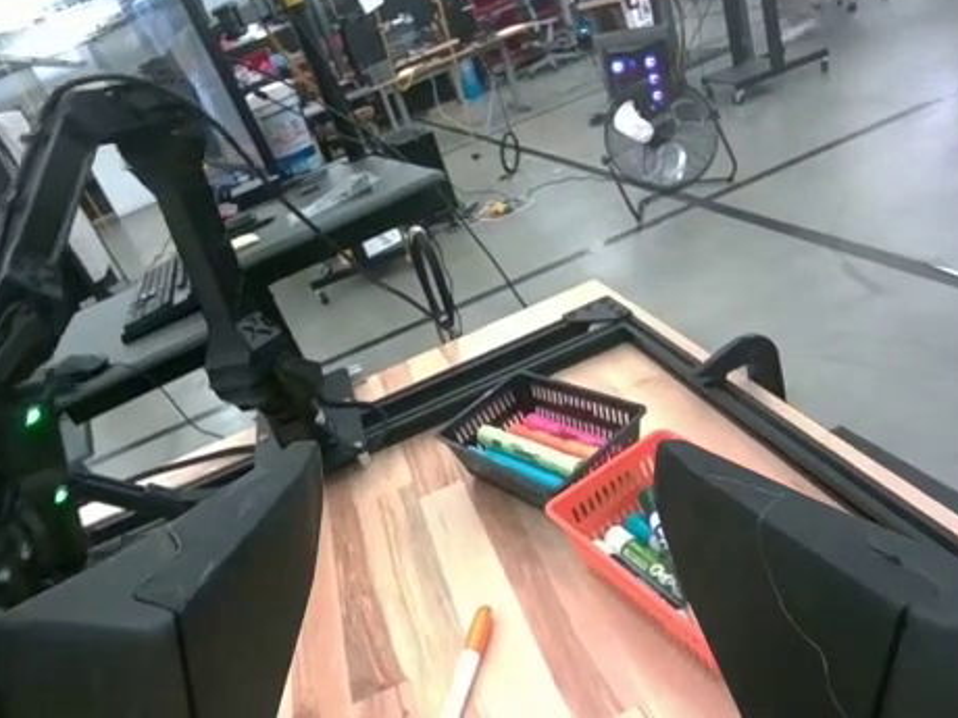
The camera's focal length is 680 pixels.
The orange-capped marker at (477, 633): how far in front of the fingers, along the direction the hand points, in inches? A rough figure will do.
10 inches

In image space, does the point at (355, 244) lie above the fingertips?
yes

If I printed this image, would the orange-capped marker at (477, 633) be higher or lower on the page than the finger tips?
lower

